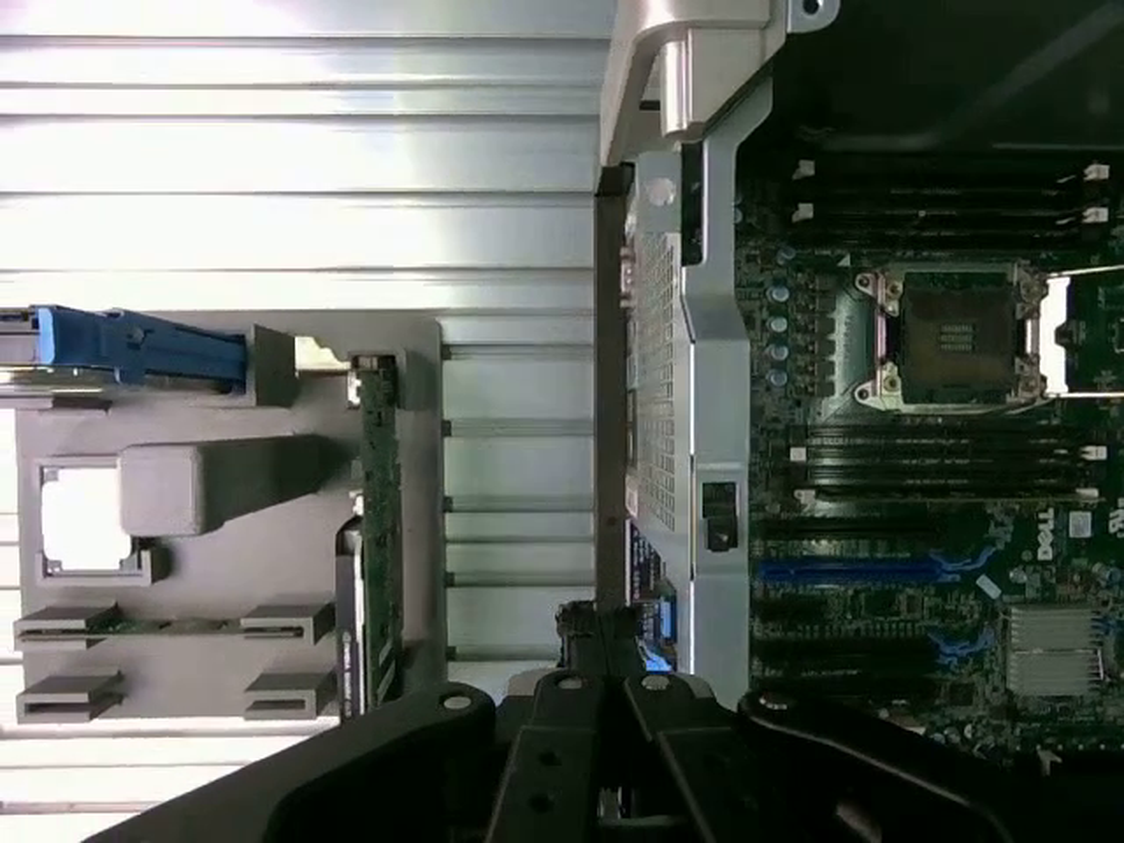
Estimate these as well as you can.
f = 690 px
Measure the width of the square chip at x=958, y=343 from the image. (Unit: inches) 2.3 in
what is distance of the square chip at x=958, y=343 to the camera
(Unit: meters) 0.342 m
